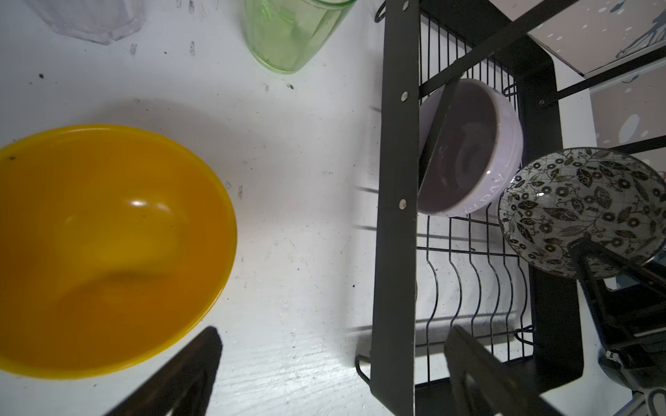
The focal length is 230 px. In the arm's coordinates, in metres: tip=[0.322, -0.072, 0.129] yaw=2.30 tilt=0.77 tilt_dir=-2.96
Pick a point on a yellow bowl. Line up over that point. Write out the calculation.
Yellow bowl: pixel (108, 248)
Spot straight below the gripper: (266, 291)
Offset right in the picture ≈ -0.102 m
Offset up in the picture ≈ 0.034 m
Picture right, in the arm's axes = (cos(yaw), sin(yaw)) = (cos(2.30), sin(2.30)) = (-0.666, 0.746)
Picture up, in the arm's axes = (-sin(yaw), cos(yaw)) = (-0.746, -0.666)
Move = offset right × picture right + offset up × picture up = -0.102 × (-0.666, 0.746) + 0.034 × (-0.746, -0.666) = (0.043, -0.099) m
Goal = tip + move = (0.322, -0.072) + (0.043, -0.099) = (0.365, -0.171) m
Distance to move = √(0.043² + (-0.099)²) = 0.108 m
Already lined up (within 0.02 m)? 0.108 ≥ 0.02, so no
